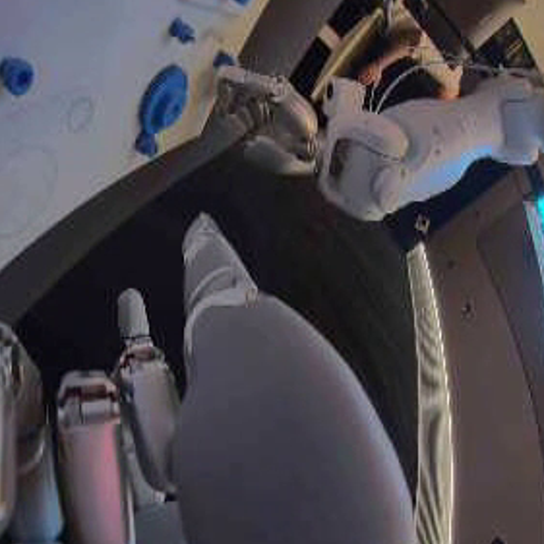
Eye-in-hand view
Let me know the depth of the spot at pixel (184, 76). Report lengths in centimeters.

23.7 cm, roughly.

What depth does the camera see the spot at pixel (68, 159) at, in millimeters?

The depth is 165 mm.

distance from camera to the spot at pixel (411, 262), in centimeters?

It's about 266.2 cm away.

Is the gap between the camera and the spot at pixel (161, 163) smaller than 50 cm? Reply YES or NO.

YES

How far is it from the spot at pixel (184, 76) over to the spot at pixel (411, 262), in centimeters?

Straight line: 288.0 cm.

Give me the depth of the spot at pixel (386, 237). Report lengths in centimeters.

252.6 cm or so.

